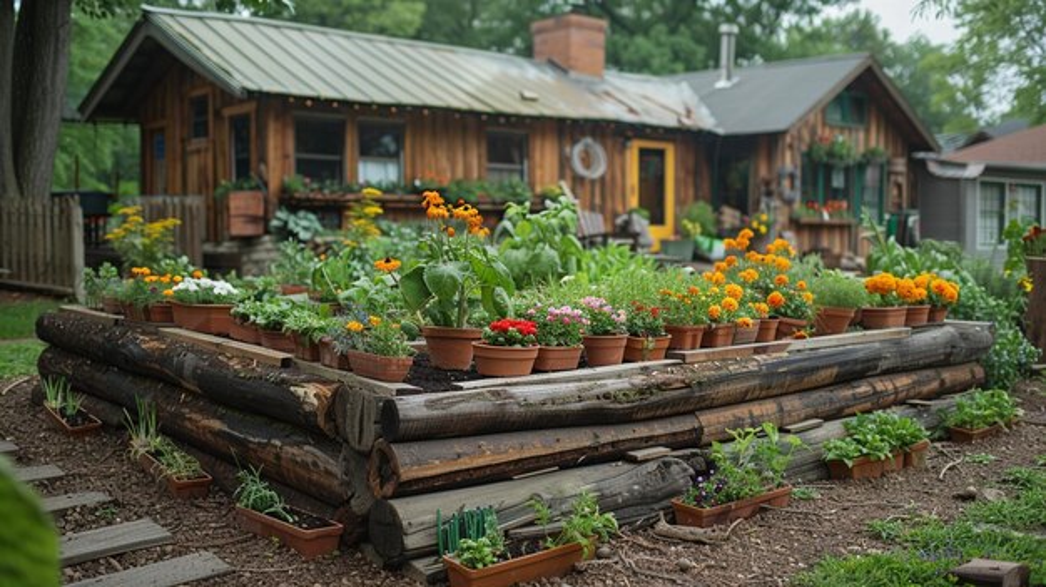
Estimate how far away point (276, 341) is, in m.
5.85
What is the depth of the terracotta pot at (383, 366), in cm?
485.5
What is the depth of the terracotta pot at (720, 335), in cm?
629.3
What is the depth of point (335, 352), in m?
5.22
